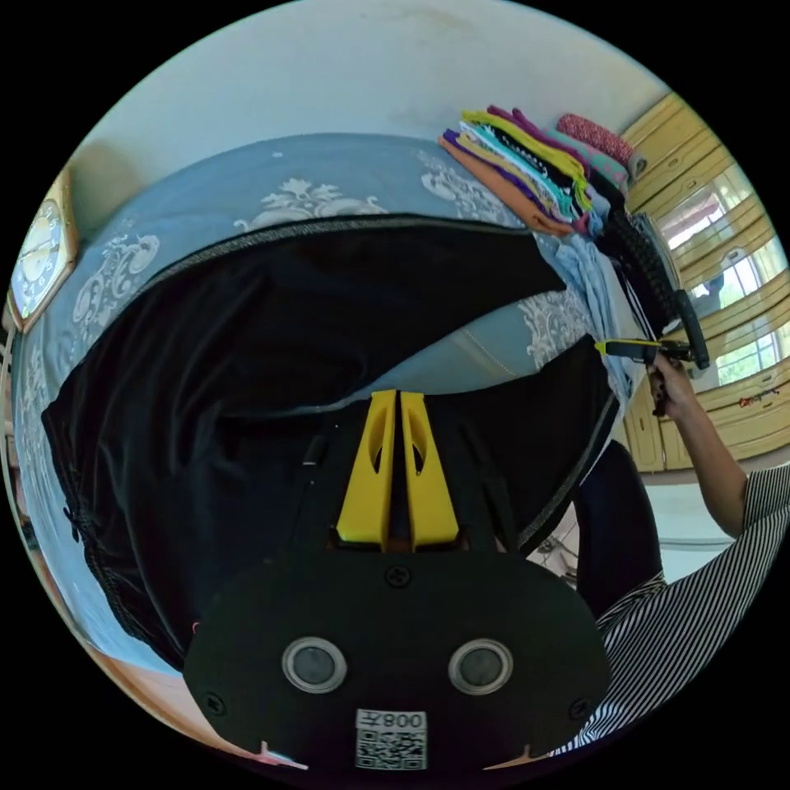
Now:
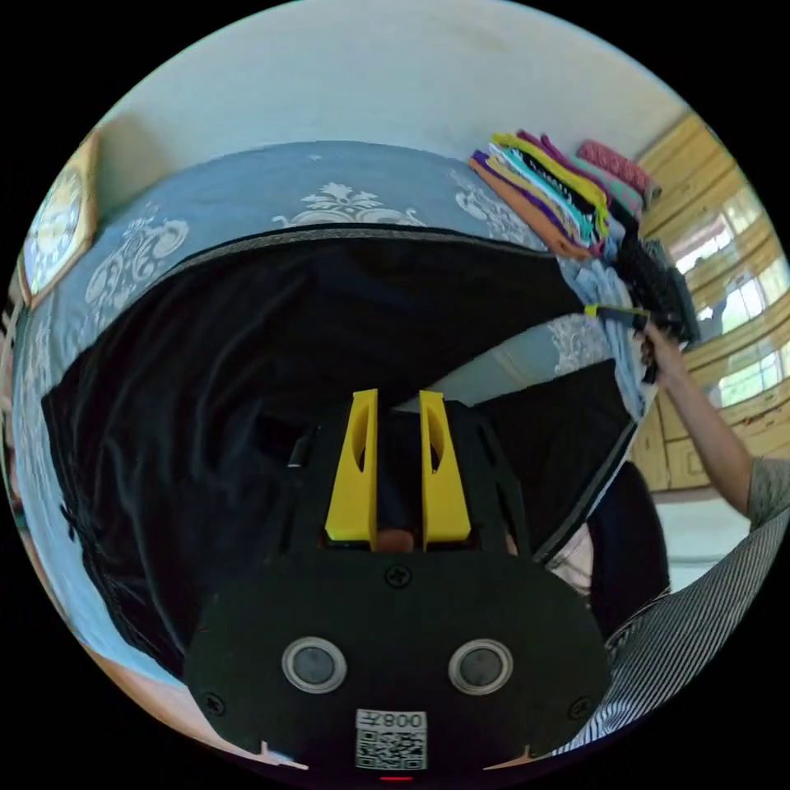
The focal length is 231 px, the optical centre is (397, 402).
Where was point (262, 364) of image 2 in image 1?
[225, 367]
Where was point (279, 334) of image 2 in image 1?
[239, 336]
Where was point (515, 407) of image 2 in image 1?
[482, 390]
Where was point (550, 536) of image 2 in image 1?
[525, 522]
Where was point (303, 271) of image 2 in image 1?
[261, 272]
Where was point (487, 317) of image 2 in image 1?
[450, 299]
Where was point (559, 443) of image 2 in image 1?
[533, 425]
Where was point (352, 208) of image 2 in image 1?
[311, 203]
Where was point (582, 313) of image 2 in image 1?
[561, 290]
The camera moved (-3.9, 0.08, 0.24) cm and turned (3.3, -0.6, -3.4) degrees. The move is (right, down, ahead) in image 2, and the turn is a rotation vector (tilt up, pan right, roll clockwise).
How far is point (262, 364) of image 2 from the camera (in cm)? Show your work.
Same point in image 1: (225, 367)
Lens distortion: too large to triangulate
Estimated depth ≈ 18.1 cm
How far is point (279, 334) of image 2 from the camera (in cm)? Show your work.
Same point in image 1: (239, 336)
Lens distortion: too large to triangulate
Estimated depth ≈ 19.2 cm
